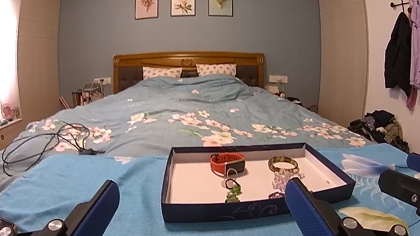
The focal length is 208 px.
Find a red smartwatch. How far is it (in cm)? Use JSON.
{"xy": [228, 163], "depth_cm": 35.6}
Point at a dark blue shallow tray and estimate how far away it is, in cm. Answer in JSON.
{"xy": [219, 213], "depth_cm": 24.4}
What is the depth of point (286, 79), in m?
2.458
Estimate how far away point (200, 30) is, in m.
2.296
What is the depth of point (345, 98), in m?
1.937
